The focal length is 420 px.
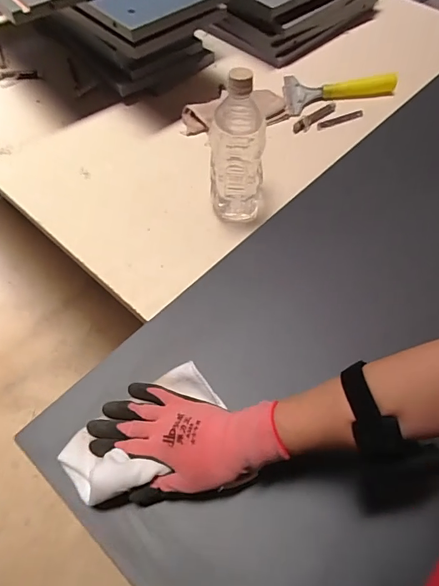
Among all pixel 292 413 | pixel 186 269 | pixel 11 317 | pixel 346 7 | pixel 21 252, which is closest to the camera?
pixel 292 413

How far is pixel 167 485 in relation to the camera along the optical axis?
38.4 centimetres

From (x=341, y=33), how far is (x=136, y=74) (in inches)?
19.97

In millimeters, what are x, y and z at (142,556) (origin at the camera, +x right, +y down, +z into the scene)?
(-71, 244, 384)

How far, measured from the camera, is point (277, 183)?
27.17 inches

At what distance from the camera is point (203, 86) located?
0.866 metres

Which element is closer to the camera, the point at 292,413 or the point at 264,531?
the point at 292,413

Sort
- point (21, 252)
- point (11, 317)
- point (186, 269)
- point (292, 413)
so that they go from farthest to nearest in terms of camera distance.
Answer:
point (21, 252) > point (11, 317) > point (186, 269) > point (292, 413)

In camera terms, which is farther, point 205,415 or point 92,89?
point 92,89

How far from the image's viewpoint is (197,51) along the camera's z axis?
2.783 feet

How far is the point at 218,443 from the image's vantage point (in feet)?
1.243

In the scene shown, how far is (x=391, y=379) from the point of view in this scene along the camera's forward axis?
32.7 centimetres

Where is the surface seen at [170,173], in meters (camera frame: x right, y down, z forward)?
(-0.082, -0.197, 0.705)

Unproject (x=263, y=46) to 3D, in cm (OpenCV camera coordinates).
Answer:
(8.9, -50.2, 87.6)

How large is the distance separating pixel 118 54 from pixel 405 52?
824mm

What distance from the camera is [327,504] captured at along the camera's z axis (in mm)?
408

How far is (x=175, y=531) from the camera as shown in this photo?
0.397 metres

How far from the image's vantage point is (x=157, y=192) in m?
0.678

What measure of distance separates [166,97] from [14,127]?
0.283m

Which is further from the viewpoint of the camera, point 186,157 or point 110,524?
point 186,157

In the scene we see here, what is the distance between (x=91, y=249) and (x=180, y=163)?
229 millimetres

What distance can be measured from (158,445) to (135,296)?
21.8 centimetres

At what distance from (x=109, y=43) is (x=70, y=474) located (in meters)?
0.684
